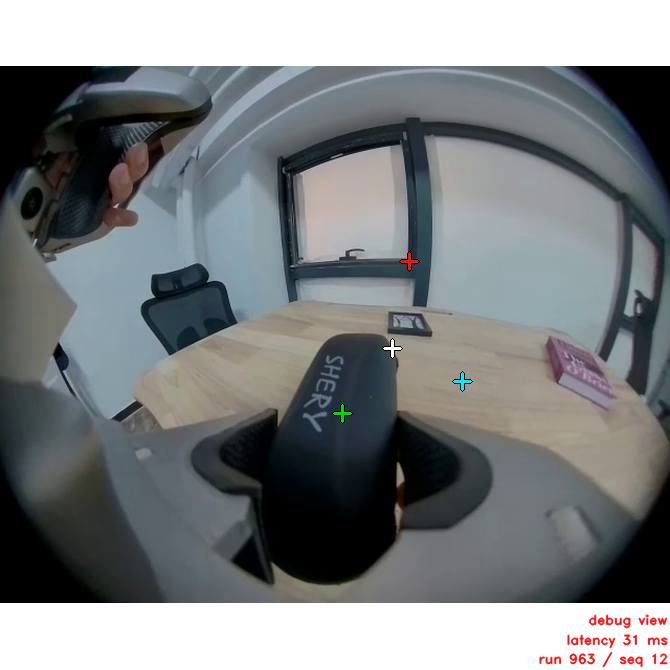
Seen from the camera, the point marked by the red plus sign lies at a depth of 0.786 m.
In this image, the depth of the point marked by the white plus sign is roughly 0.327 m.
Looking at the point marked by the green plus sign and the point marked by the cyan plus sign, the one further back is the point marked by the cyan plus sign.
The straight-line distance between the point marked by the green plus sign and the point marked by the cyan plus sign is 0.241 m.
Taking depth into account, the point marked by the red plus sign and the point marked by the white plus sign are 0.692 m apart.
